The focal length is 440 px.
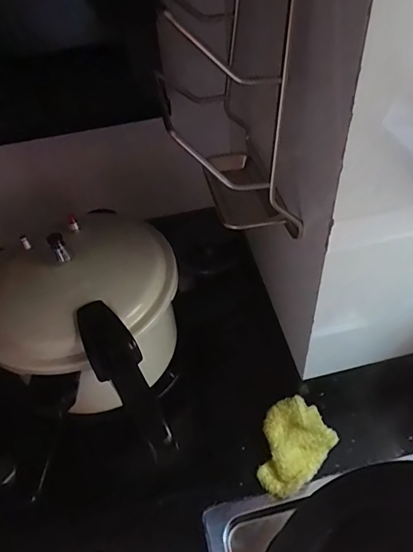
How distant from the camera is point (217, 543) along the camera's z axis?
57.8cm

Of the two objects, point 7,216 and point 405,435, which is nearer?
point 405,435

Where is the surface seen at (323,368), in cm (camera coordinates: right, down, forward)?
(16.7, 13.2, 62.1)

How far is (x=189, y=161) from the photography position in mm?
844

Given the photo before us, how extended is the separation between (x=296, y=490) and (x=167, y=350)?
261mm

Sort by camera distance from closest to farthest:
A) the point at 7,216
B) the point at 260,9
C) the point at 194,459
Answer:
the point at 260,9
the point at 194,459
the point at 7,216

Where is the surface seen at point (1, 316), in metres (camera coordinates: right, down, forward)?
(-0.253, 0.050, 0.538)

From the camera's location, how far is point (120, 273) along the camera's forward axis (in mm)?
532

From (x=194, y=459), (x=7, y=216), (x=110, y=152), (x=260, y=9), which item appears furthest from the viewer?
(x=7, y=216)

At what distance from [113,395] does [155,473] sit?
0.138 meters

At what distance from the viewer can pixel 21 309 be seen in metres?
0.531

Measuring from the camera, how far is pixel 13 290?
55.5 cm

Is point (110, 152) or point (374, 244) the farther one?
point (110, 152)

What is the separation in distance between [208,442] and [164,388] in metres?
0.104

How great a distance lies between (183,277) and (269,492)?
41.2cm

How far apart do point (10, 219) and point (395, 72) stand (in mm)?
822

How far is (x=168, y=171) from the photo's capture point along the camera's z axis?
0.855 metres

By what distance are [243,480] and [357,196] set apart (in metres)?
0.433

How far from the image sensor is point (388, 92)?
0.326 metres

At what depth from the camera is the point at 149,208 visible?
955 millimetres

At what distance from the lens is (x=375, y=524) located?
587 millimetres

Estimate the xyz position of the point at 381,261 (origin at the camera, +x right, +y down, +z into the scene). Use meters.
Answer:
(0.191, -0.016, 0.476)

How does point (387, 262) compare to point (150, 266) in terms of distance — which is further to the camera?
point (150, 266)
